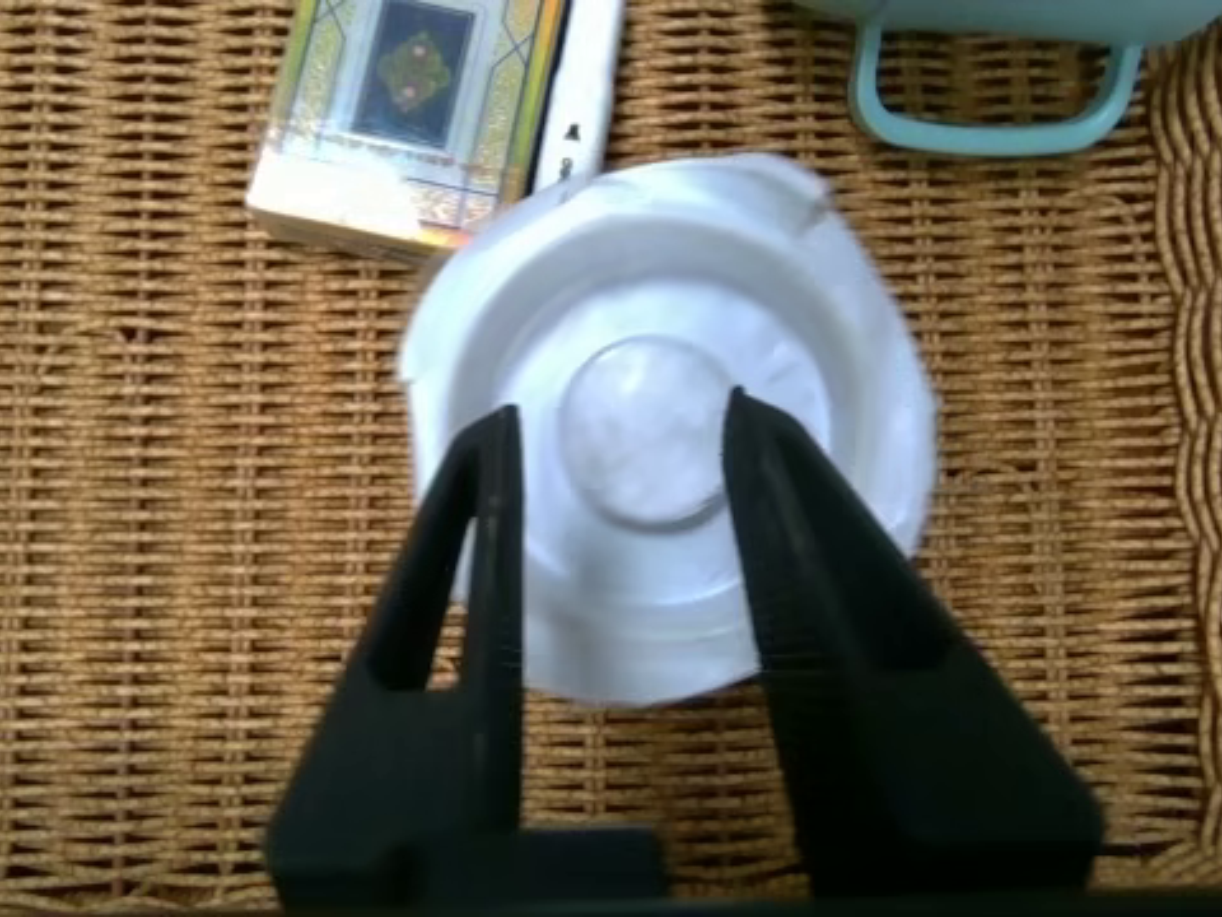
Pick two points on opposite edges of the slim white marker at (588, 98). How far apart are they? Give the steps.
Physical size ≈ 1.5 cm
Edge pixels: (551, 91), (611, 103)
Size in pixels = sqrt((611 - 551)^2 + (103 - 91)^2) = 61 px
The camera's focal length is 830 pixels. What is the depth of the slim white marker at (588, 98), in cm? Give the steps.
Depth = focal length * physical size / size in pixels = 830 * 1.5 / 61 = 20.4 cm
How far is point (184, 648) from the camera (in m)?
0.20
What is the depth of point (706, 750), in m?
0.20
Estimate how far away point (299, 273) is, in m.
0.21
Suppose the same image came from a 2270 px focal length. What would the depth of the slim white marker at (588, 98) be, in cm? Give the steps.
Depth = focal length * physical size / size in pixels = 2270 * 1.5 / 61 = 55.8 cm
